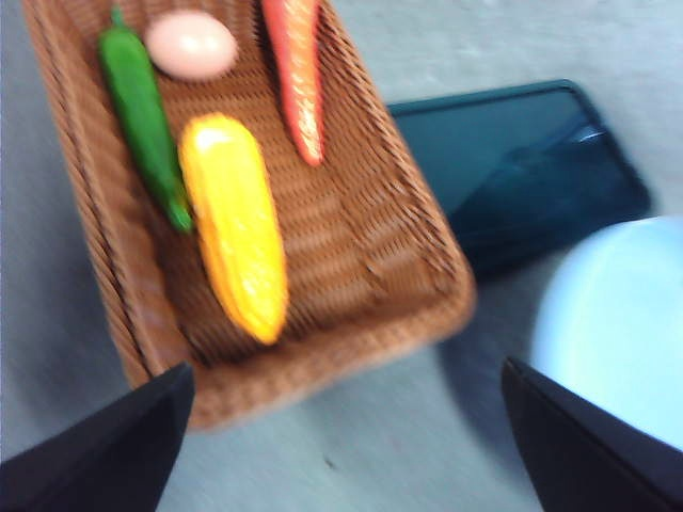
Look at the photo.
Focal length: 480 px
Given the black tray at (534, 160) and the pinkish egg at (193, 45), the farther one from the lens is the black tray.
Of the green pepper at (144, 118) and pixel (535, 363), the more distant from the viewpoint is pixel (535, 363).
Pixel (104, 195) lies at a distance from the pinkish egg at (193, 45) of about 14 cm.
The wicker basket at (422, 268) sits 31 cm from the camera.
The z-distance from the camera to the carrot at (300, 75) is 35 cm.
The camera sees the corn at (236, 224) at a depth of 28 cm.
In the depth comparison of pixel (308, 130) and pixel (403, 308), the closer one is pixel (403, 308).
